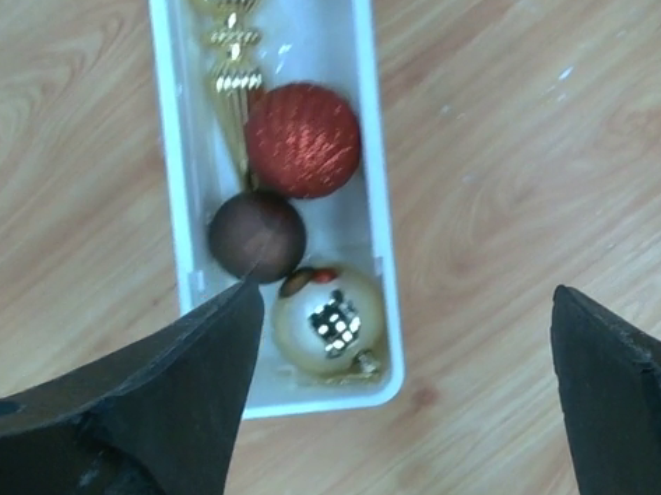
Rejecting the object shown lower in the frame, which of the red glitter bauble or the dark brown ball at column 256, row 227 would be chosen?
the red glitter bauble

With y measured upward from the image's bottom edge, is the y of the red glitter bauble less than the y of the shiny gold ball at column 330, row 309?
no

